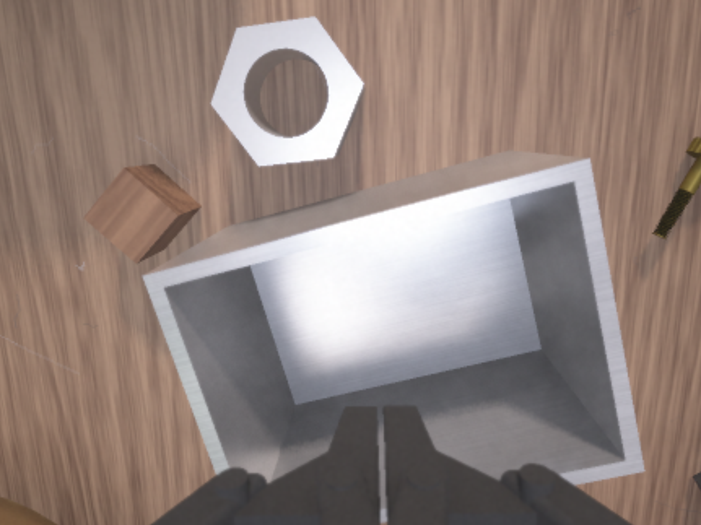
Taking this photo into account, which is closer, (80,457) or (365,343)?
(365,343)

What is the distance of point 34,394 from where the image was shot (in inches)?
7.67

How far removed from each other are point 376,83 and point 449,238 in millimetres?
56

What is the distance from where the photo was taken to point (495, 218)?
0.165m

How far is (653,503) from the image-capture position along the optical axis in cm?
19.0

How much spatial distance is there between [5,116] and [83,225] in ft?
0.142

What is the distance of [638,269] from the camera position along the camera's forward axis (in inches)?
6.67

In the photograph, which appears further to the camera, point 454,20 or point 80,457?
point 80,457

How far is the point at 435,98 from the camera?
160 millimetres

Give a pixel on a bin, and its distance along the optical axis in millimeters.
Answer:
(412, 322), 176 millimeters

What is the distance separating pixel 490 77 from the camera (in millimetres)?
158

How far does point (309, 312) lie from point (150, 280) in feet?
0.240

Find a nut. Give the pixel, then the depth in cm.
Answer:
(249, 78), 14.6 cm

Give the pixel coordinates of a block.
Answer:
(142, 212)

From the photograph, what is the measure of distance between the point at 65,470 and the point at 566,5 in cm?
24.5

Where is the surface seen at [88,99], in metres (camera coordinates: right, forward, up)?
(-0.087, 0.167, 0.054)

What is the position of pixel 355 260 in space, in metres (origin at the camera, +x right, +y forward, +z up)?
(0.002, 0.171, 0.001)

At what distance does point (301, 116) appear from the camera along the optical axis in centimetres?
16.4

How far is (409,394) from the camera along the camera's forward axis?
17.1 cm

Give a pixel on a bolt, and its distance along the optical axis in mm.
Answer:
[693, 177], 154 mm

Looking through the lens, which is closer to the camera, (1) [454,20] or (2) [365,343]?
(1) [454,20]
